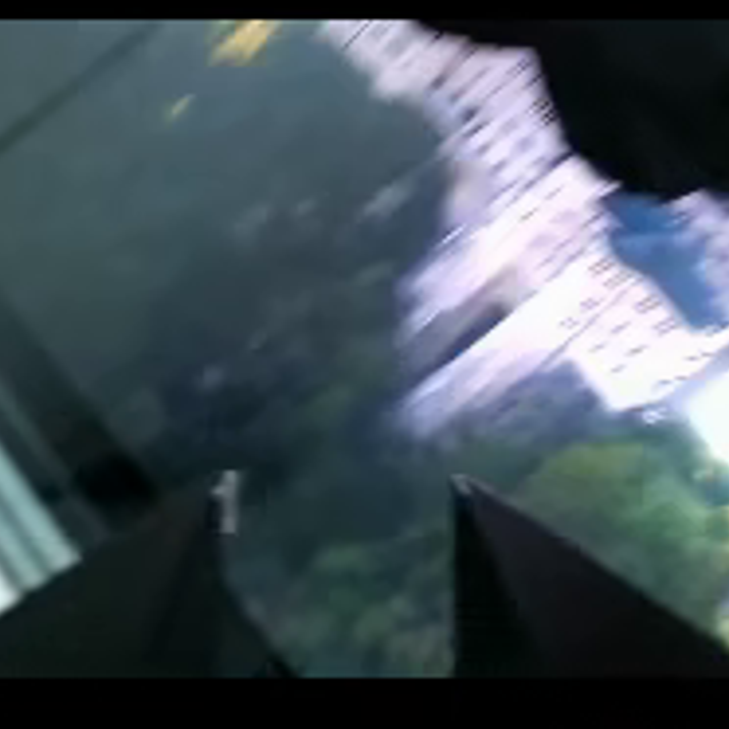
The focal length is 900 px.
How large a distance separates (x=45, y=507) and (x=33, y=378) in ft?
0.288

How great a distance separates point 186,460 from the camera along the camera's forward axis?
54.7 cm

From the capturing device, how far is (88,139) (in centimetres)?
63.6

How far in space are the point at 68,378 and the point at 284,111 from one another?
22.8 centimetres

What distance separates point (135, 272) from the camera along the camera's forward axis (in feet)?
1.983

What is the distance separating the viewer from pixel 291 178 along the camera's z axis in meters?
0.591

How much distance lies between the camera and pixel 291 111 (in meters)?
0.606

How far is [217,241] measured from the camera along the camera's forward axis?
0.590 meters

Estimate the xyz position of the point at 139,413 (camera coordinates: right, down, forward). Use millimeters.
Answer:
(-143, 31, 563)

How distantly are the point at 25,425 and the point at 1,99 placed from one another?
0.837ft

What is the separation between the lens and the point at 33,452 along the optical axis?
56.7 cm

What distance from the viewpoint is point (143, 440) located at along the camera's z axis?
0.557m

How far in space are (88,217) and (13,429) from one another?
0.154 m

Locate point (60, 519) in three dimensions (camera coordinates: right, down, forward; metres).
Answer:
(-0.188, 0.096, 0.549)

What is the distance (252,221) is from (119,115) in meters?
0.139

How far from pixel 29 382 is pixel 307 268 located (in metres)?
0.198

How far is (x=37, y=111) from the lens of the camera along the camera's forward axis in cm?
65.3

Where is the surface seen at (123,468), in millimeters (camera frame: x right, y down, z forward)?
(-150, 65, 553)
